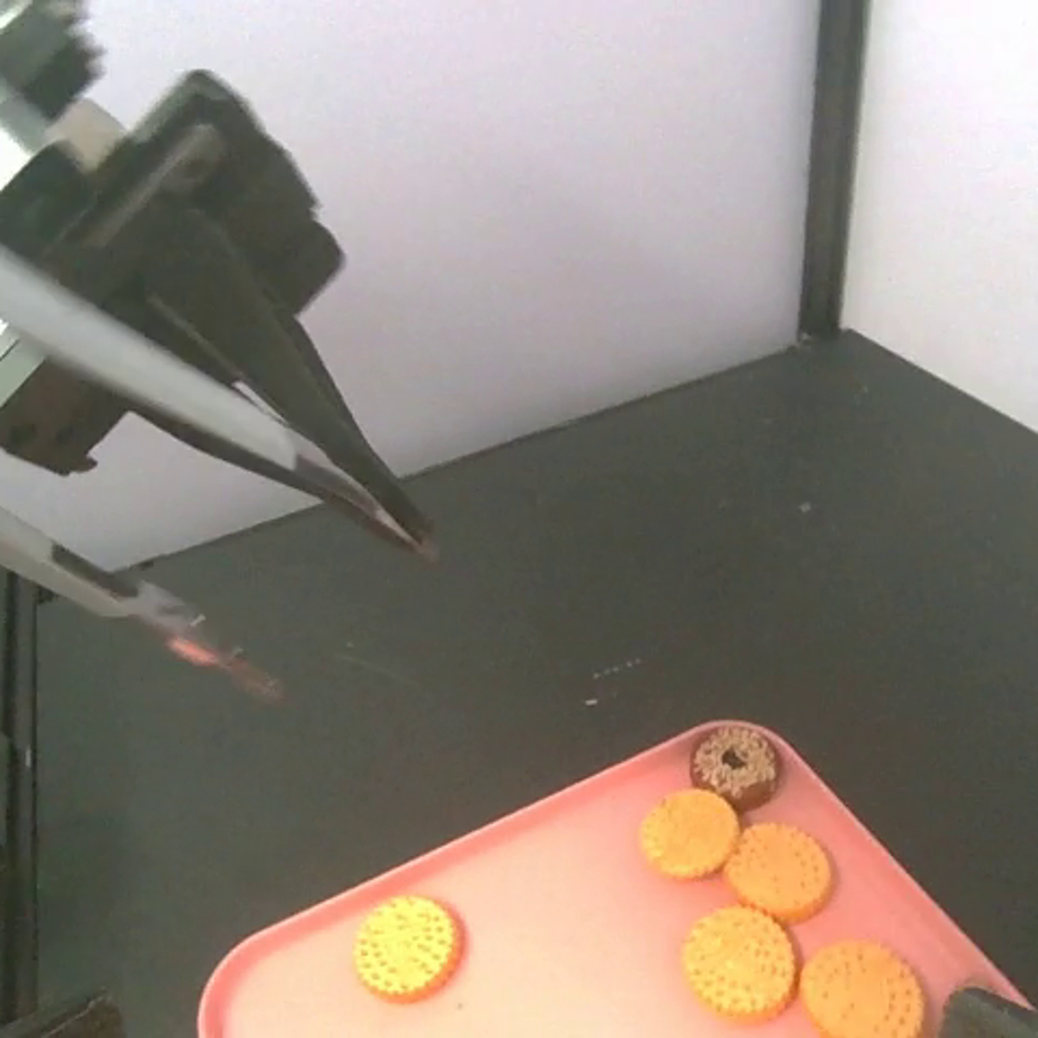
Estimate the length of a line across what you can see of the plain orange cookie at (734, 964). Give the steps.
Physical size ≈ 4.7 cm
Opposite edges: (684, 964), (796, 964)
Apparent size = 796 - 684 = 112 px
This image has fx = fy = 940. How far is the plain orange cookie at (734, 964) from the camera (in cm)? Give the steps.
Depth = focal length × physical size / apparent size = 940 × 4.7 / 112 = 39.4 cm
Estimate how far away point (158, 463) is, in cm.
73.6
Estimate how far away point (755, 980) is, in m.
0.385
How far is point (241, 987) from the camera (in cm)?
42.1
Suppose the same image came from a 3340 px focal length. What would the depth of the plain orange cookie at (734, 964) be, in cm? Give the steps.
Depth = focal length × physical size / apparent size = 3340 × 4.7 / 112 = 140.2 cm
